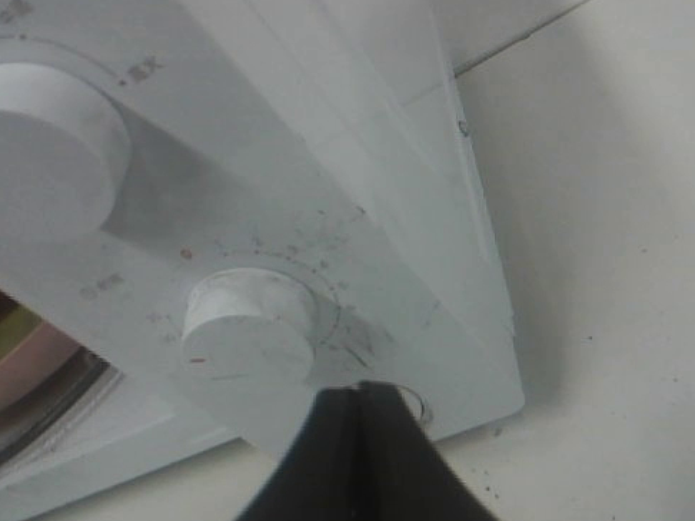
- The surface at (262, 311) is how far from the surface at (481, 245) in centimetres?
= 12.7
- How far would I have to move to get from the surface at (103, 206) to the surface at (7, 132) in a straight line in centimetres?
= 2.4
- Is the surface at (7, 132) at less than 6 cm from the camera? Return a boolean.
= false
